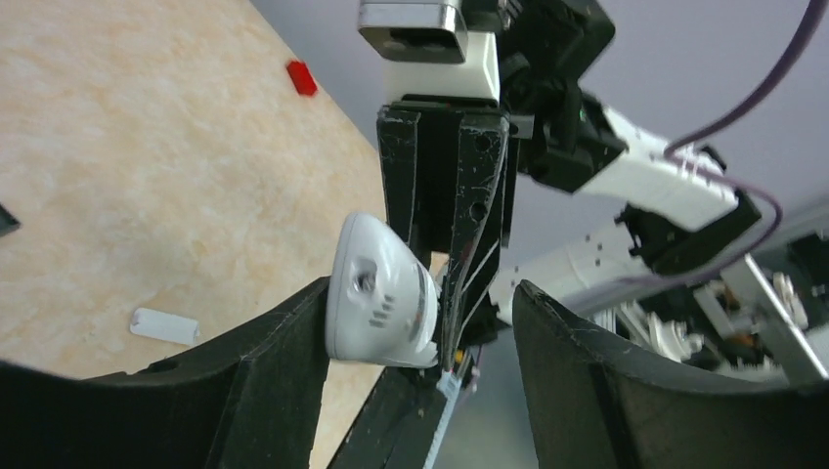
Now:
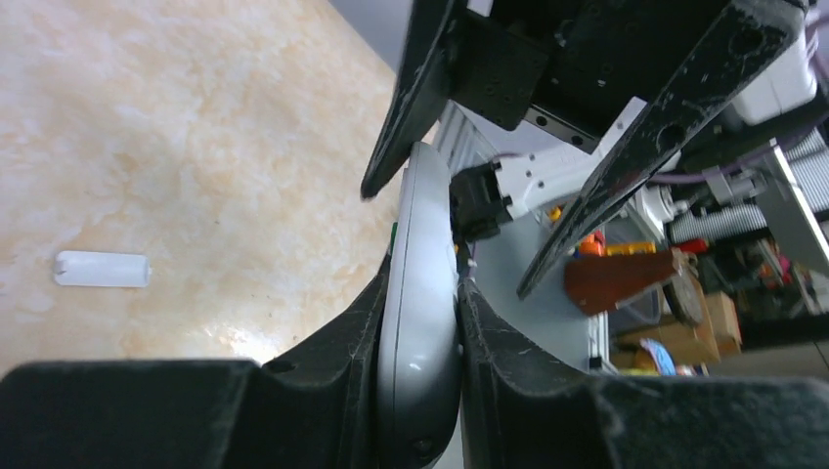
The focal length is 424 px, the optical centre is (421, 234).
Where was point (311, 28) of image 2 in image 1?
[354, 163]
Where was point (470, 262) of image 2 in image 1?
[474, 370]
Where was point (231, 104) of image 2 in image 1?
[283, 213]
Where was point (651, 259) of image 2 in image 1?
hidden
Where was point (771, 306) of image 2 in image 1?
out of view
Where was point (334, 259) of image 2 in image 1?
hidden
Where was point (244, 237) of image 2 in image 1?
hidden
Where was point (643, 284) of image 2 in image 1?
hidden
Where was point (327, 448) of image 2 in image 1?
on the gripper
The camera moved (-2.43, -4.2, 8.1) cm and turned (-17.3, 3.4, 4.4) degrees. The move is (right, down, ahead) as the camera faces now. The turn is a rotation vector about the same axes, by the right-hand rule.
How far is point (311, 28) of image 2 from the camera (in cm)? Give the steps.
In image 1: (354, 163)
Lens distortion: small
Corrected for the turn = (354, 163) rotated by (17.3, -3.4, -4.4) degrees = (308, 25)
Parallax in x = 308 − 311 = -3 px, too small to triangulate
Depth by eye ≈ 60.7 cm
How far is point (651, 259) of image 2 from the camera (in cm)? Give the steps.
In image 1: hidden, so can't triangulate
Depth by eye ≈ 84.1 cm
